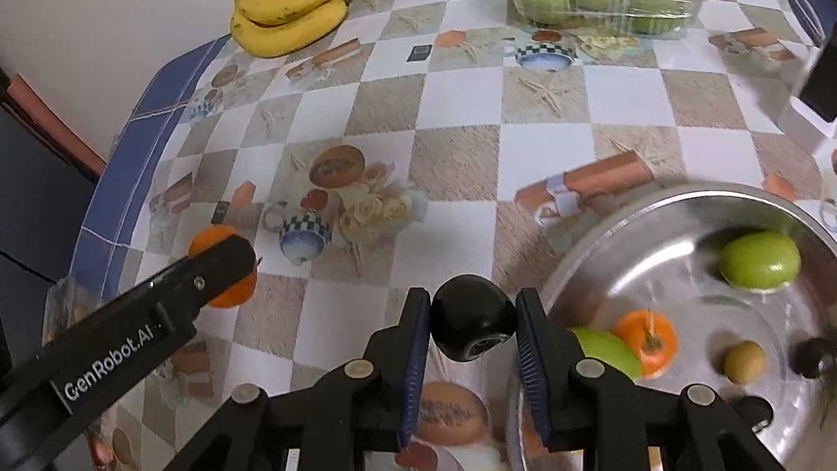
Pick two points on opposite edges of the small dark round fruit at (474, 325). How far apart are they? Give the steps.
Real size ≈ 2.6 cm
Opposite edges: (447, 281), (490, 349)
Size in pixels = √((490 − 447)² + (349 − 281)²) = 80 px
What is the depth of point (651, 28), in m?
0.274
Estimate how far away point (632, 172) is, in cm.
23.4
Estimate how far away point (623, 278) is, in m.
0.200
